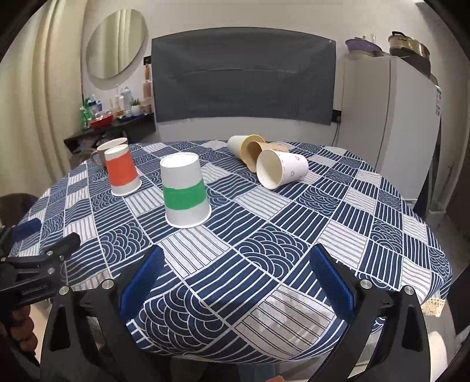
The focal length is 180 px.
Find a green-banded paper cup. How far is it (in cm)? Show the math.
Location: (186, 203)
Endpoints: (182, 152), (189, 227)
Span in the image = sqrt((189 - 182)^2 + (227 - 152)^2) = 75 px
Real span ≈ 10.7 cm
Distance from the camera = focal length * real span / span in the image = 180 * 10.7 / 75 = 25.7 cm
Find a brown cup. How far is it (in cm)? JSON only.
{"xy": [253, 147], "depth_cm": 39.9}
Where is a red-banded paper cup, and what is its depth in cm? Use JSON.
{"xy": [124, 179], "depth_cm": 31.1}
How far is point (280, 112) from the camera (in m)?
1.001
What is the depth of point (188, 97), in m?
0.980
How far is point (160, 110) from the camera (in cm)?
103.1
